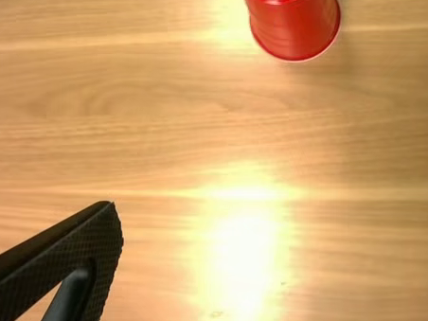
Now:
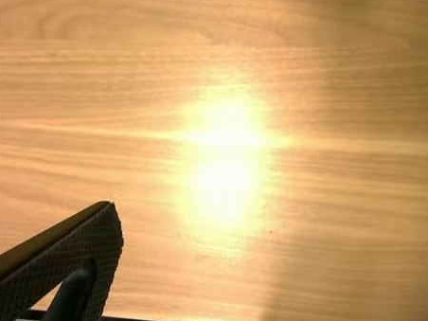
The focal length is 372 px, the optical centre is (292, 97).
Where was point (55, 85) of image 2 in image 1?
[94, 154]
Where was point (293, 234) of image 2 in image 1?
[304, 285]
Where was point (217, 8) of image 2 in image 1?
[231, 82]
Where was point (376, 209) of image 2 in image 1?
[380, 255]
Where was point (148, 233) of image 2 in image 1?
[167, 290]
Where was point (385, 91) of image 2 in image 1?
[377, 143]
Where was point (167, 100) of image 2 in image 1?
[188, 162]
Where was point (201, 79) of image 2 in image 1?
[218, 142]
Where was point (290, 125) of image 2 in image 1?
[296, 178]
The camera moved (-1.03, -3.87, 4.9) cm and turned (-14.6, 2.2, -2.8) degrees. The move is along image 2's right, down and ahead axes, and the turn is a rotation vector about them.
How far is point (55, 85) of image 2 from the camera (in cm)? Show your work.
Match in image 1: (94, 154)
Lens distortion: small
Corrected for the turn = (94, 154) rotated by (14.6, -2.2, 2.8) degrees = (76, 49)
Parallax in y = 49 - 85 = -36 px
Pixels from centre = 49 - 97 = -48 px
Depth = (focal length · move down - pixels from centre · move ahead) / parallax = (372 · (-3.87) - (-48) · 4.9) / (-36) = (-1439.64 - (-235.2)) / (-36) = -1204.44 / (-36) = 33.5 cm
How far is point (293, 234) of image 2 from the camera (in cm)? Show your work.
Match in image 1: (304, 285)
Lens distortion: small
Corrected for the turn = (304, 285) rotated by (14.6, -2.2, 2.8) degrees = (283, 178)
Parallax in y = 178 - 234 = -56 px
Pixels from centre = 178 - 97 = 81 px
Depth = (focal length · move down - pixels from centre · move ahead) / parallax = (372 · (-3.87) - 81 · 4.9) / (-56) = (-1439.64 - 396.9) / (-56) = -1836.54 / (-56) = 32.8 cm
